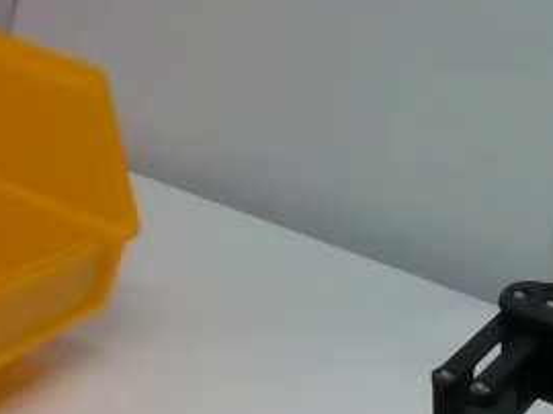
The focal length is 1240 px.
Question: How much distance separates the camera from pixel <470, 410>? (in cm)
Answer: Roughly 37.3 cm

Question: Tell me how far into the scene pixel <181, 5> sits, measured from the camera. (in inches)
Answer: Roughly 33.2 in

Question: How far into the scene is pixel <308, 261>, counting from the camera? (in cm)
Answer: Roughly 76.3 cm

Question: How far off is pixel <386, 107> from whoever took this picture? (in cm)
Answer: Roughly 82.1 cm

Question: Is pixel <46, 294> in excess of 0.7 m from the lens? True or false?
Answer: False

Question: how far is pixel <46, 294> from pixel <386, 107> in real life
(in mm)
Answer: Roughly 386 mm

